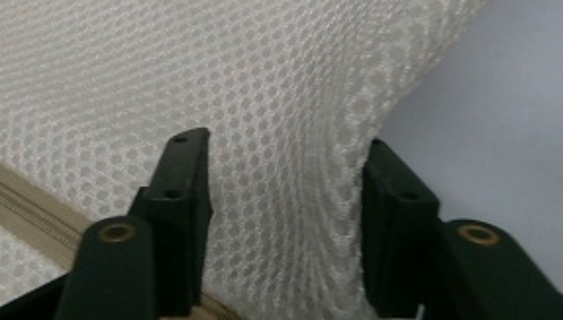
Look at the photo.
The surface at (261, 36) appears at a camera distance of 0.144 m.
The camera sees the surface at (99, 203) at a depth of 0.122 m.
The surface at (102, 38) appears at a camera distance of 0.156 m.
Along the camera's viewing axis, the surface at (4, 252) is 0.135 m out.
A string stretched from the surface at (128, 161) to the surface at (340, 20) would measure 0.080 m.
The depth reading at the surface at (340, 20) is 0.136 m.
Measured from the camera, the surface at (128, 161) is 0.127 m away.
